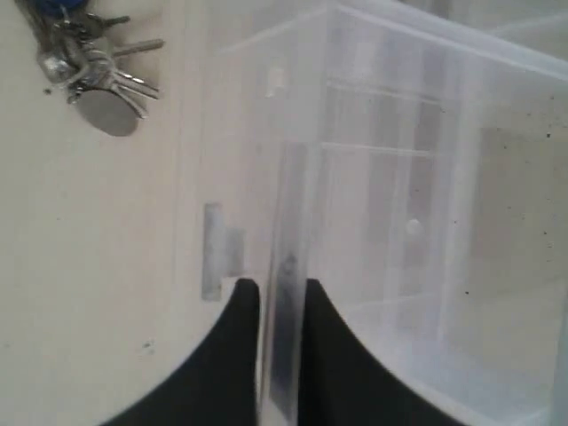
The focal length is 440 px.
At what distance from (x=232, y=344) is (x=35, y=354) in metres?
0.23

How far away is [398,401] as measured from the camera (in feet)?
0.22

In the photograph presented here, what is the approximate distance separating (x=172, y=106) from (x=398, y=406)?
0.850 feet

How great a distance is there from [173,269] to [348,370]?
240mm

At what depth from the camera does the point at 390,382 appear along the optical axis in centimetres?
7.4

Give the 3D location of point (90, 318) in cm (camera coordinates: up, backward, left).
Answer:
(-7.5, -27.0, 11.7)

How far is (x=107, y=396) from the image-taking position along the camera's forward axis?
0.28 metres

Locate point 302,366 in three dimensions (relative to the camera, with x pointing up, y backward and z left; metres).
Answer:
(-0.038, -0.097, -0.004)

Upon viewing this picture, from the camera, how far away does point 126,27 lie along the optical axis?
0.886 feet

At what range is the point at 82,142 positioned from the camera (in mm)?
262

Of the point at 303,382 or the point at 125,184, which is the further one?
the point at 125,184

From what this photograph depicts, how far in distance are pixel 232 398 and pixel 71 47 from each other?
24.4 centimetres

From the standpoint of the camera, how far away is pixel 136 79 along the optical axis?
275 mm

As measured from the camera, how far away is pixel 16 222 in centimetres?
24.5

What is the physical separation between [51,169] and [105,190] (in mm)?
31

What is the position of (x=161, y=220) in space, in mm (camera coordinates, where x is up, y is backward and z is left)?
(-17, -293, 81)

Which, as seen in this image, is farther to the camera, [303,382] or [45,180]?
[45,180]

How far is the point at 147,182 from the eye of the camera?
28.5 centimetres

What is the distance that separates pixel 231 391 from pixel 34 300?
229 millimetres

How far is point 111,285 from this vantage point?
275 millimetres

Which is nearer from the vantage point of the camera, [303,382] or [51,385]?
[303,382]
